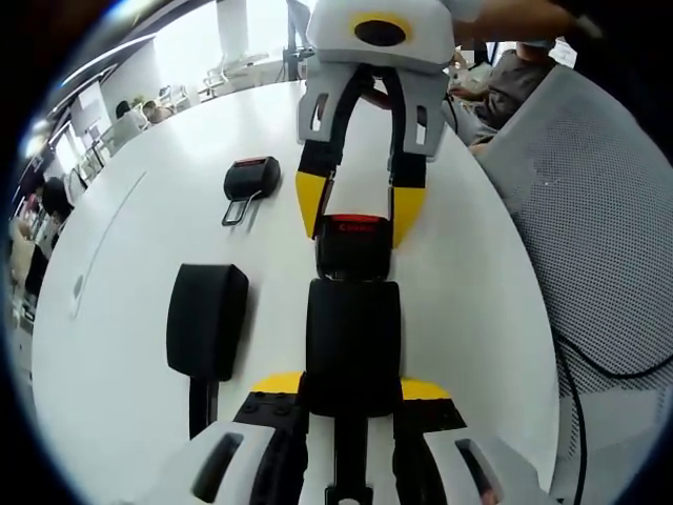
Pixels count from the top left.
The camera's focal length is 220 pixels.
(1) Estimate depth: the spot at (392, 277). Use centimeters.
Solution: 15.7 cm
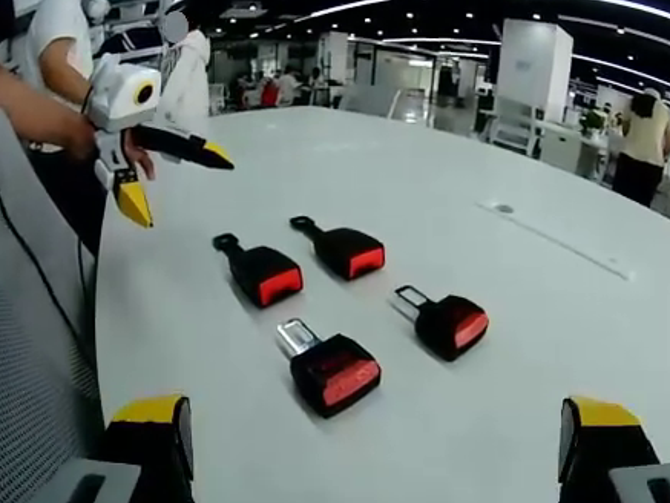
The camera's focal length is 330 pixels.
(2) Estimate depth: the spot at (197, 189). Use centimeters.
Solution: 60.9 cm
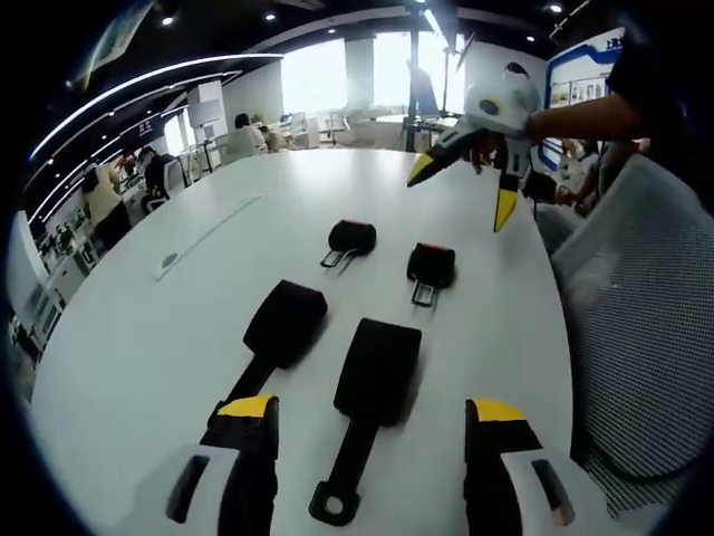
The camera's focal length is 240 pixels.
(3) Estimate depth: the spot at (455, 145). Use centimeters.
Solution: 23.4 cm
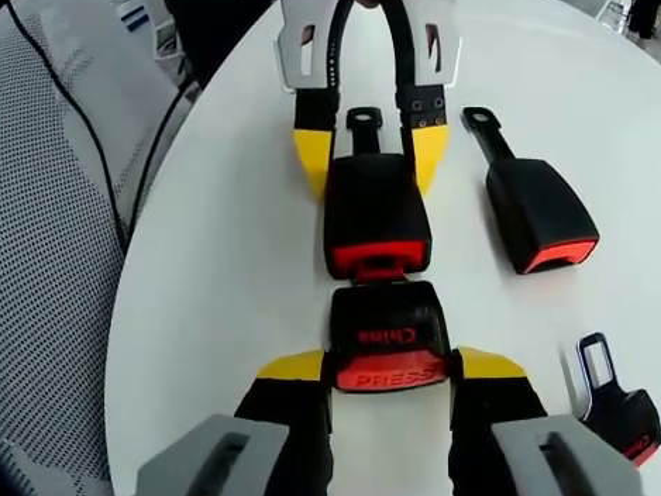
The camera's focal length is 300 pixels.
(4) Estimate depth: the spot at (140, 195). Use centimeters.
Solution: 22.4 cm
